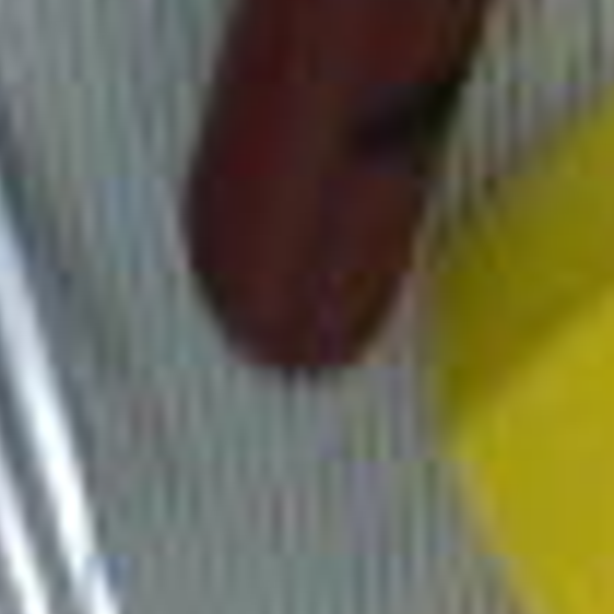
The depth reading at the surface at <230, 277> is 11.3 centimetres.
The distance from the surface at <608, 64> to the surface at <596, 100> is 0.3 centimetres.
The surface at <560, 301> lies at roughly 11.8 centimetres from the camera.
